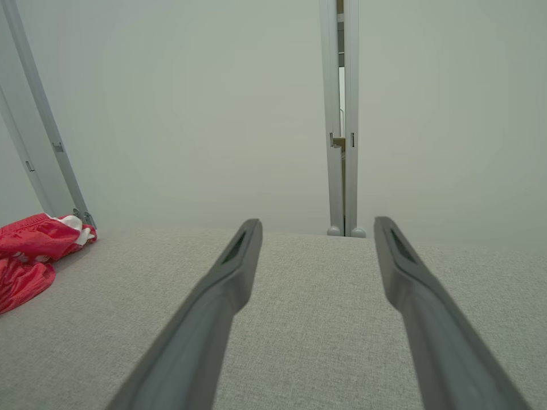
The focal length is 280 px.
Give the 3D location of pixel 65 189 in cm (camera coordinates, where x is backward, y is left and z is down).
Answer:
(-113.9, 77.4, -5.6)

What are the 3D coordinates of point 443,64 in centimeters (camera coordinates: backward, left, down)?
(-54.6, -35.5, -29.5)

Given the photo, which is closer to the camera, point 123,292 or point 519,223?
point 123,292

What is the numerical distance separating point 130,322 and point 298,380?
213 mm

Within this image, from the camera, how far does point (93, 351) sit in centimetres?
31.4

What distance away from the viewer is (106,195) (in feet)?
3.616

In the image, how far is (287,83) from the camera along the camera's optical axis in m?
0.691

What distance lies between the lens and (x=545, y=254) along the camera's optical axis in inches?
14.29

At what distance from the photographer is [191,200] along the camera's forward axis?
0.953m

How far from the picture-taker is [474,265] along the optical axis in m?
0.355

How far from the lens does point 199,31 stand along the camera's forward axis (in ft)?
2.398

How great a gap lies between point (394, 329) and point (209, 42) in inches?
29.92

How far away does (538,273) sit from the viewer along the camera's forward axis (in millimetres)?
324

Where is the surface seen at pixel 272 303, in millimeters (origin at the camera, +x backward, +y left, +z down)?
(-334, 0, 117)

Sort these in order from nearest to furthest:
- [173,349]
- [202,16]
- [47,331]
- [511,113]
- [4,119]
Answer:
[173,349] < [47,331] < [511,113] < [202,16] < [4,119]

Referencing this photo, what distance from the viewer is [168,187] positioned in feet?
3.183

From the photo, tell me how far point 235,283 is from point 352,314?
0.255 meters

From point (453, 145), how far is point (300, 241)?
42.5 cm

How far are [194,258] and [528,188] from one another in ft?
2.322

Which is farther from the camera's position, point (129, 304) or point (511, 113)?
point (511, 113)

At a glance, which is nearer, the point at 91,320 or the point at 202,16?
the point at 91,320

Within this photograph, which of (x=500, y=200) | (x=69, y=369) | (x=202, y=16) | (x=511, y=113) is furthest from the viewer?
(x=202, y=16)

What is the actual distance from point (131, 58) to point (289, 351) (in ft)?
2.944
